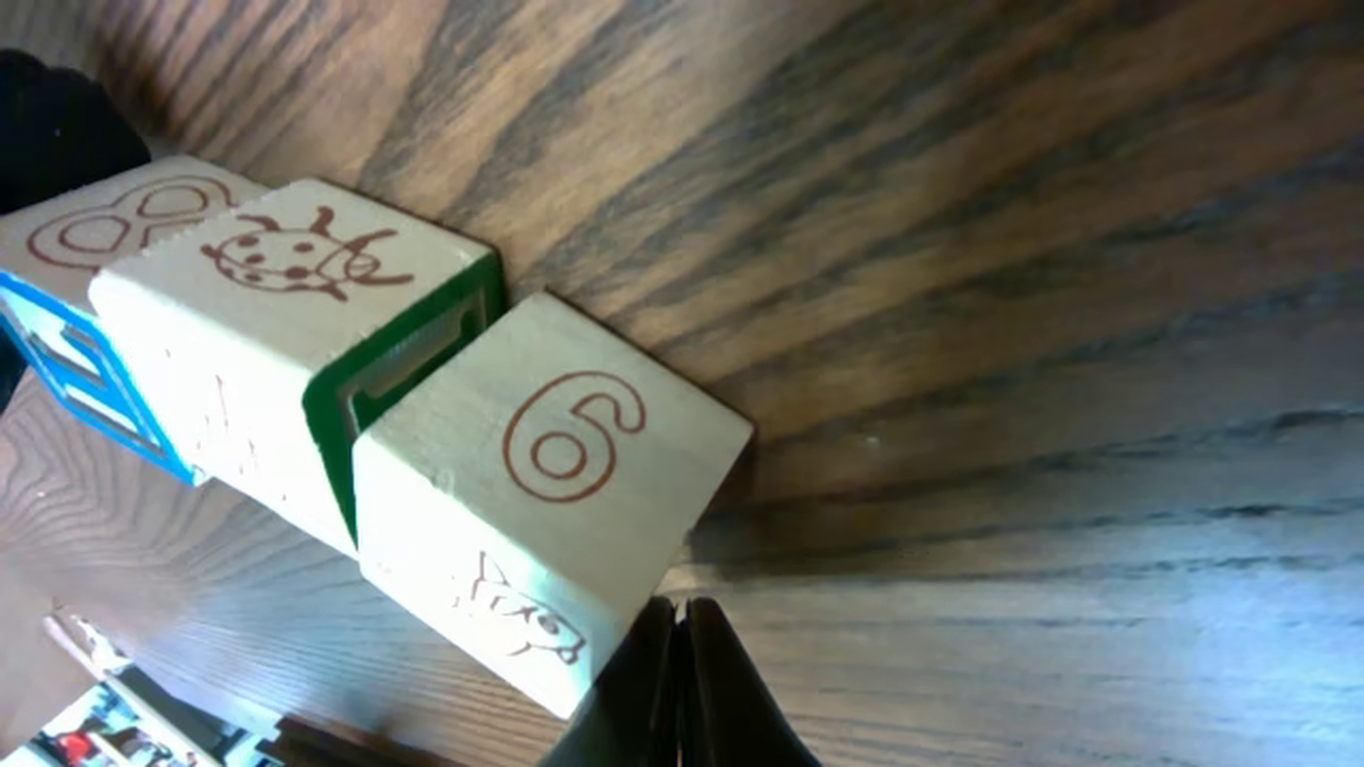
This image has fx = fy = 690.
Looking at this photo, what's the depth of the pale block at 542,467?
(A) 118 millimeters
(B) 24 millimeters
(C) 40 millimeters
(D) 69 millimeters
D
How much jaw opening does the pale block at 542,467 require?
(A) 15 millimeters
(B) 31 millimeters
B
